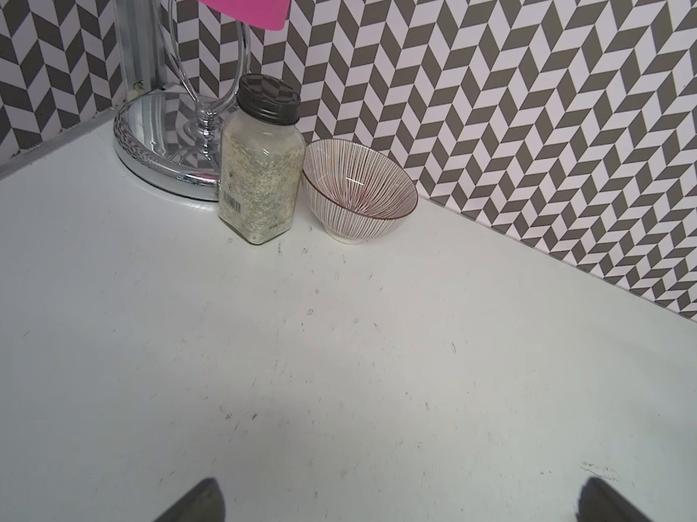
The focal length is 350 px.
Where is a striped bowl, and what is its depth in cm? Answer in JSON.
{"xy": [359, 190], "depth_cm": 38.5}
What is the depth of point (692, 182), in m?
0.46
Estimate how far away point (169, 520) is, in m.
0.07
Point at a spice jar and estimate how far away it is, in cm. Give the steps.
Pixel: (263, 141)
Edge pixels: (221, 157), (302, 160)
Size in the image = sqrt((302 - 221)^2 + (160 - 157)^2) = 81 px
Real size: about 6.1 cm
Distance = focal length * real size / size in the image = 350 * 6.1 / 81 = 26.4 cm
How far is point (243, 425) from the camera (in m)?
0.22
